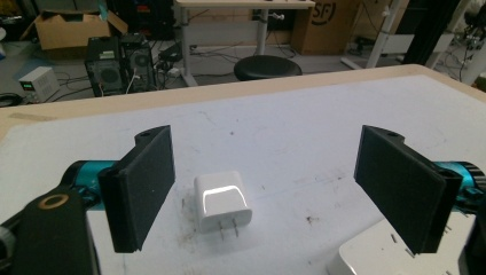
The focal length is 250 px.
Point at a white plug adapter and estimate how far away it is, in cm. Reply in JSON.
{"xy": [221, 199], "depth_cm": 22.5}
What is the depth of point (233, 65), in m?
2.247
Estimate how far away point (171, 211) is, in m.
0.244
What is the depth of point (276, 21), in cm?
257.1
